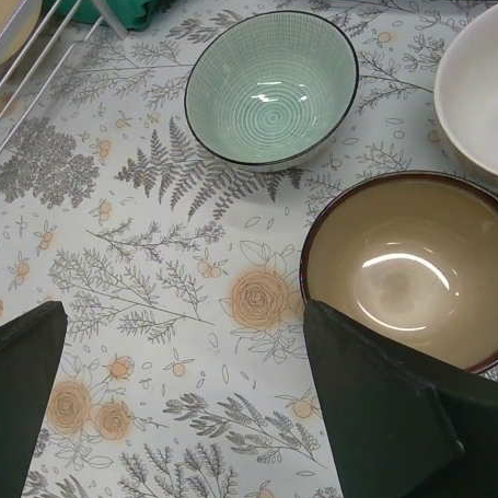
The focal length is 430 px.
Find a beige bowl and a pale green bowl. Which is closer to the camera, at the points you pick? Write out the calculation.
Beige bowl: pixel (419, 255), depth ≈ 26.0 cm
Pale green bowl: pixel (270, 91), depth ≈ 31.8 cm
Depths: 26.0 < 31.8
Closer: beige bowl
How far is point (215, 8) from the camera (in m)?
0.38
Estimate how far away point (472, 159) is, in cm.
22.0
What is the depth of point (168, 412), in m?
0.31
